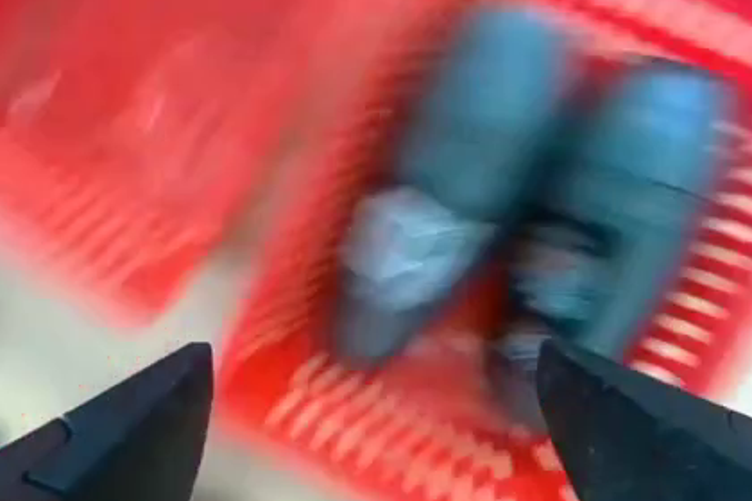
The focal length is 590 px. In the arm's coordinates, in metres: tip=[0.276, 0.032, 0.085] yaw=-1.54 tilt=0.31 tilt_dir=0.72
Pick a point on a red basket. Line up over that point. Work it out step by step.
Red basket: at (401, 432)
Spot straight below the gripper: (413, 312)
Offset right in the image ≈ -0.002 m
Offset up in the image ≈ -0.038 m
Image right, in the arm's axes = (cos(yaw), sin(yaw)) = (cos(-1.54), sin(-1.54)) = (0.031, -1.000)
Image up, in the arm's axes = (-sin(yaw), cos(yaw)) = (1.000, 0.031)
Move = offset right × image right + offset up × image up = -0.002 × (0.031, -1.000) + (-0.038) × (1.000, 0.031) = (-0.038, 0.001) m
New position = tip + move = (0.276, 0.032) + (-0.038, 0.001) = (0.238, 0.033) m
Length of the move = √((-0.038)² + 0.001²) = 0.038 m
Lined up already (within 0.02 m)? 0.038 ≥ 0.02, so no
